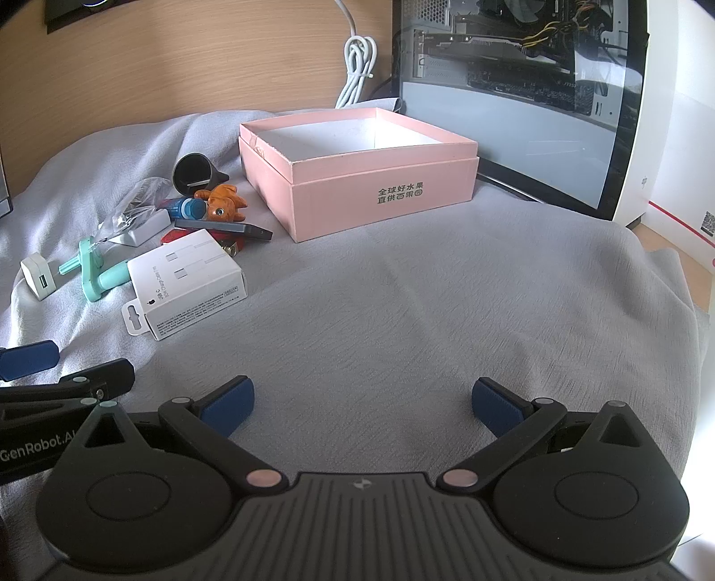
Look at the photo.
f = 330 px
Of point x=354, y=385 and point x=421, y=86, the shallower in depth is point x=354, y=385.
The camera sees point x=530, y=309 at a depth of twenty centimetres.
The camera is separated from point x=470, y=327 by nineteen centimetres.
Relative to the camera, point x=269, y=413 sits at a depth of fifteen centimetres.
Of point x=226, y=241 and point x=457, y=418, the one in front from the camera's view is point x=457, y=418.
